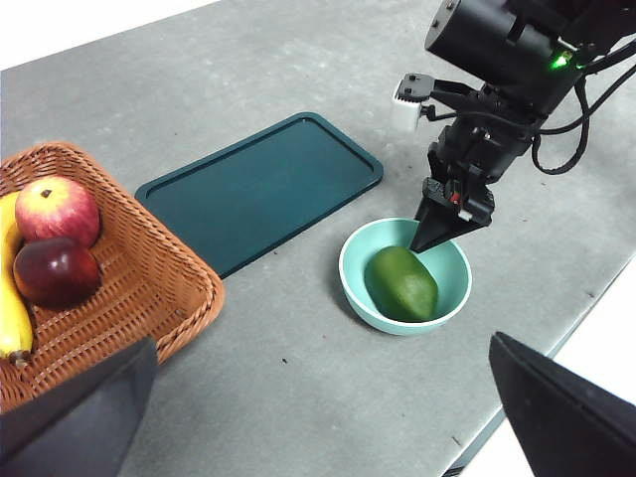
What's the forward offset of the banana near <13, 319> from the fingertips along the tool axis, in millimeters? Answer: 222 millimeters
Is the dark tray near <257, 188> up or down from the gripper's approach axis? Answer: down
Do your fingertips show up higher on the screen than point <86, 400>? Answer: yes
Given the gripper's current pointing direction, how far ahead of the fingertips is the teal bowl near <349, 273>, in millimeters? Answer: 289 millimeters
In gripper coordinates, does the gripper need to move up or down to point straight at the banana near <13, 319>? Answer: down
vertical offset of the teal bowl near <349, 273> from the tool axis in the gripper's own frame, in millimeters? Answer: 112 millimeters down
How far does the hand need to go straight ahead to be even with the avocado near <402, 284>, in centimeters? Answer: 26.7 centimeters
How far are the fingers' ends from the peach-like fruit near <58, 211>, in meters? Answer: 0.380 meters
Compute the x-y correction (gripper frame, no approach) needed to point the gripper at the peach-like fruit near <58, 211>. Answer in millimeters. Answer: 243 millimeters to the left; 49 millimeters down
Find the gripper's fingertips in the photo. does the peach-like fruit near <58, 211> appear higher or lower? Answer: higher
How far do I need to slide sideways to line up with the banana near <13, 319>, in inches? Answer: 10.2 inches to the left
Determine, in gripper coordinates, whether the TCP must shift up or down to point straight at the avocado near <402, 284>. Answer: down
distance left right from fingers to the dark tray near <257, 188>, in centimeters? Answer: 8.1 centimeters to the left
